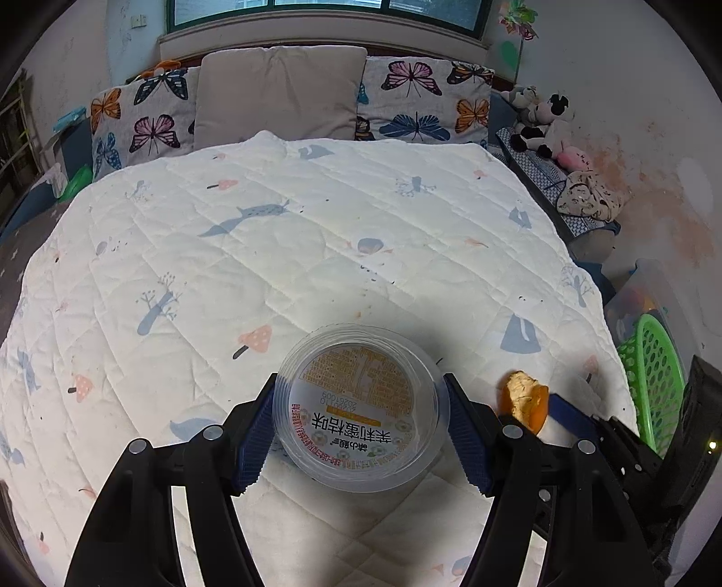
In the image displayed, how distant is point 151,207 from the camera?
0.818 feet

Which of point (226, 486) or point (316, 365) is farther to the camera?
point (316, 365)

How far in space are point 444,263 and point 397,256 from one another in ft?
0.149

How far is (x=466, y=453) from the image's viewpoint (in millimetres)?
80

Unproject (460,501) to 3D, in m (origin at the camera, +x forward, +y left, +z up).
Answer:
(0.140, -0.066, -0.126)

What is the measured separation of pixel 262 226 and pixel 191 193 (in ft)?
0.404

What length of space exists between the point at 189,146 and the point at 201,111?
0.441 ft

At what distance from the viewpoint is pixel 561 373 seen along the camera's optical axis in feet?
0.646

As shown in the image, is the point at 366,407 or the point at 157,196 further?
the point at 157,196

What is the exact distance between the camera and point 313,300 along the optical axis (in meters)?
0.208

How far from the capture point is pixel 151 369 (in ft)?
0.527

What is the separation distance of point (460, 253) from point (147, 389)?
11.65 inches

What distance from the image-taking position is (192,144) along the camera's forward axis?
72.6 cm

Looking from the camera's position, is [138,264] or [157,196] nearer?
[138,264]

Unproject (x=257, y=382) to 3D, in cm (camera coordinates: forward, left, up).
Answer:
(16.9, 6.7, -4.9)

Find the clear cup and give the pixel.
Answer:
(357,407)

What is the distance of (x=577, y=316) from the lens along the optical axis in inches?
9.21

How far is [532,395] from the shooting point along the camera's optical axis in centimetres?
16.2
